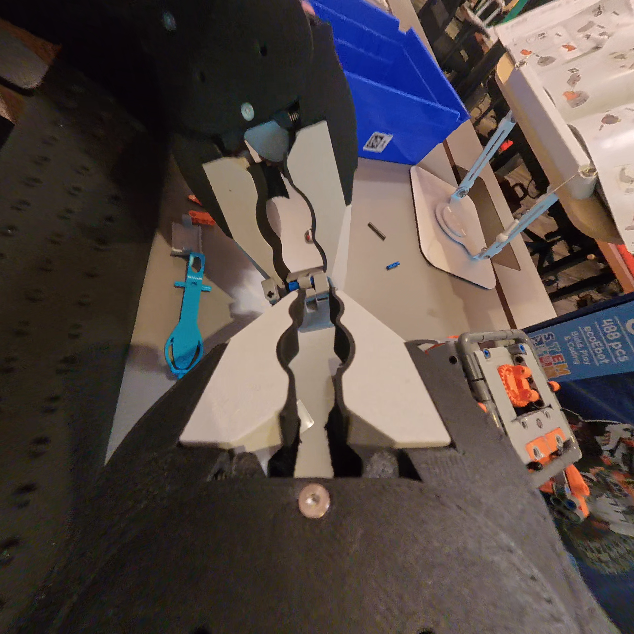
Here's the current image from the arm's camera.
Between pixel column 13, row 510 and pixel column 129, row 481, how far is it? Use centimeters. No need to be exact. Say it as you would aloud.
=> fourteen centimetres
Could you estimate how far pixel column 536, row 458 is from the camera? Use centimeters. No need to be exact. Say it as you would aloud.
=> sixteen centimetres
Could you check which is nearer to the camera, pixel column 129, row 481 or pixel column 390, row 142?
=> pixel column 129, row 481
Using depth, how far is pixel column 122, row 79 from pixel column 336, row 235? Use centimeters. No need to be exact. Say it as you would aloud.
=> twenty-seven centimetres
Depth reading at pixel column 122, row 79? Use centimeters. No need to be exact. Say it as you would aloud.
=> twenty-four centimetres
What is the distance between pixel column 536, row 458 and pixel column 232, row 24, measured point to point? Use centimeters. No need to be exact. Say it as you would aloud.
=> twenty-seven centimetres
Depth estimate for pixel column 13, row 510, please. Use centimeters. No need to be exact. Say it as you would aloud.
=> thirteen centimetres
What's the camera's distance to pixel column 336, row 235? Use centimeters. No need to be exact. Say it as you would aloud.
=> fifteen centimetres
